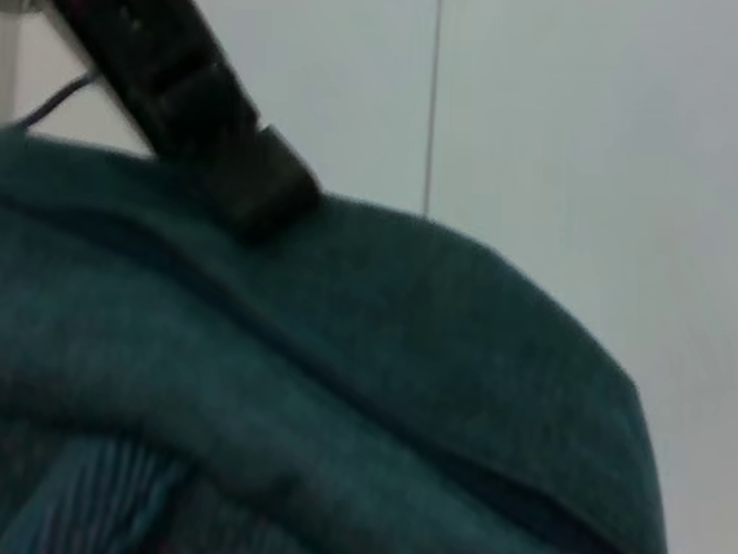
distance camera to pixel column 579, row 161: 54.1 cm
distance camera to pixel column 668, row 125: 50.1 cm
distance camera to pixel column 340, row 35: 68.6 cm
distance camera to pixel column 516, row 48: 57.1 cm
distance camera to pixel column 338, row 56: 68.8 cm
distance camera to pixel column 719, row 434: 48.6 cm
